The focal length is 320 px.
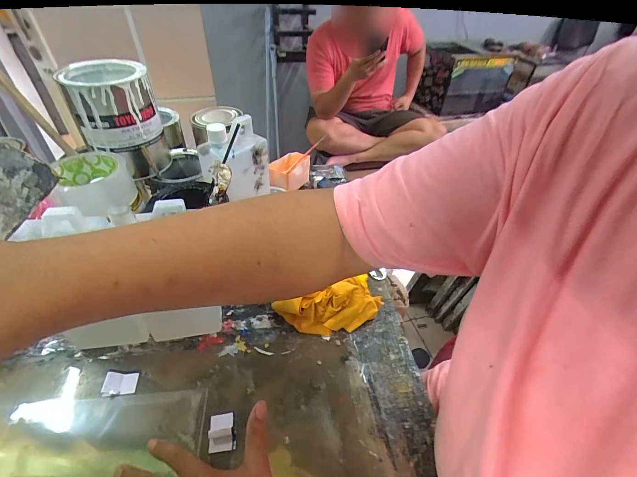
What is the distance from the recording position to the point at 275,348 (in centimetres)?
46.7

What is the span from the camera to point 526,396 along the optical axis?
0.224 meters

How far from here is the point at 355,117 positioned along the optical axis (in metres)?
1.621

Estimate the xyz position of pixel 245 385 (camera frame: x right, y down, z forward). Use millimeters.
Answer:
(-97, 195, 424)

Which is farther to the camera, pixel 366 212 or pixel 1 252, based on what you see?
pixel 366 212

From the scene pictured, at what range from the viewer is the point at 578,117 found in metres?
0.197

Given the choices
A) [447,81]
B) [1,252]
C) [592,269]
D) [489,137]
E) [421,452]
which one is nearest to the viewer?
[1,252]

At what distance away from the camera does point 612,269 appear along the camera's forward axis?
0.187 m

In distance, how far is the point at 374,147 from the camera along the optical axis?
167.4 centimetres

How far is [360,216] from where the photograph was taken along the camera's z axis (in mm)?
268

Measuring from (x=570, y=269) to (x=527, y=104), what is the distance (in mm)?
114

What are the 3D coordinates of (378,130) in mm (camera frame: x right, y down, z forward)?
(320, -577, 1704)

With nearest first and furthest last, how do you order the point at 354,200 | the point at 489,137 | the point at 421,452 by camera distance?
the point at 489,137
the point at 354,200
the point at 421,452

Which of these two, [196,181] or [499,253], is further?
[196,181]

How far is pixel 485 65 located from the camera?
187.5cm

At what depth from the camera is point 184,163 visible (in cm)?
57.3

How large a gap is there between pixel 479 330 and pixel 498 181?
0.124 m

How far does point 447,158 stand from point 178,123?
58.4 cm

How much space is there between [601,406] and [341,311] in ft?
1.028

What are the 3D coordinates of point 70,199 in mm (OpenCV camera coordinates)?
(-301, -48, 388)

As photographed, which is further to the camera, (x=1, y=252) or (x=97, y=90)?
(x=97, y=90)

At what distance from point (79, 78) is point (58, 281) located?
0.454 metres

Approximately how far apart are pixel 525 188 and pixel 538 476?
0.199m
